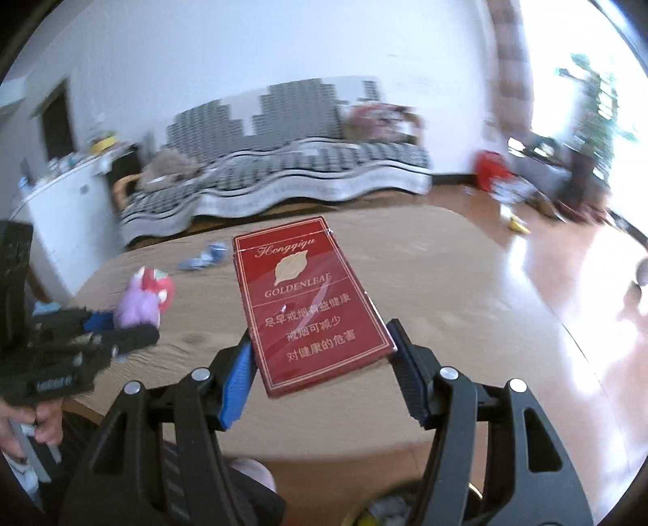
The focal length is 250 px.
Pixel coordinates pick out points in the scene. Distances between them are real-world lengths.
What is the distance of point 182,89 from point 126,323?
194.7 cm

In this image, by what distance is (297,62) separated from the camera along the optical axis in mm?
1279

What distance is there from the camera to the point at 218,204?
1020 millimetres

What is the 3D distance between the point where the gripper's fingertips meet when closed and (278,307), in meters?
0.03

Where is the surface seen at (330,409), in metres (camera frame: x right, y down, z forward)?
(0.006, 0.158, 0.241)

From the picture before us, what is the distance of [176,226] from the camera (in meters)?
1.05

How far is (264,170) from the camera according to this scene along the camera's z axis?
1041 mm

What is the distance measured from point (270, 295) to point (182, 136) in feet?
5.74

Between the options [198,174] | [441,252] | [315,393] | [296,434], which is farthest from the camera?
[198,174]

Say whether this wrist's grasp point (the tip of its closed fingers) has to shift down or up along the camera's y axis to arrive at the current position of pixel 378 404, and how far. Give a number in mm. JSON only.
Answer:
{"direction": "down", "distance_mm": 116}

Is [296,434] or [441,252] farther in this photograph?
[441,252]

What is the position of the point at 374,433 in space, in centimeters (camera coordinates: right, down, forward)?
(5.1, 17.4, 21.0)

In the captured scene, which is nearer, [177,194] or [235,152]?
[177,194]

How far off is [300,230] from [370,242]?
1.183 ft

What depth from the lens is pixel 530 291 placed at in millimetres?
316

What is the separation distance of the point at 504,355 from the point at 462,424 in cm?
28.3

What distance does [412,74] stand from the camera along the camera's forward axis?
53.92 inches

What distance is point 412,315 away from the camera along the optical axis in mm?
334

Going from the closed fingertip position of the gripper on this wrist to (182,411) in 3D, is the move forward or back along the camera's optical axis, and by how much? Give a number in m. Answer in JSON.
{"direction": "back", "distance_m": 0.069}

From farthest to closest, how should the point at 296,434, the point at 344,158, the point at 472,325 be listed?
the point at 344,158 → the point at 472,325 → the point at 296,434

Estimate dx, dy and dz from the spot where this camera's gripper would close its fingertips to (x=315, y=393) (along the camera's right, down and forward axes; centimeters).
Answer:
(-1.2, 11.2, 13.1)

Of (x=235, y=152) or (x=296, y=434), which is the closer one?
(x=296, y=434)

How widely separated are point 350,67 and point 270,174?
111.4cm

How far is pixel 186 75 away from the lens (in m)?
1.19

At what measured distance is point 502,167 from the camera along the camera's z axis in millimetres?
1638

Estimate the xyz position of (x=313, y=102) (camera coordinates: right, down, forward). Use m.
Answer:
(-0.072, -1.028, 1.321)

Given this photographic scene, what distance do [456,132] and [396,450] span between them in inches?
86.62
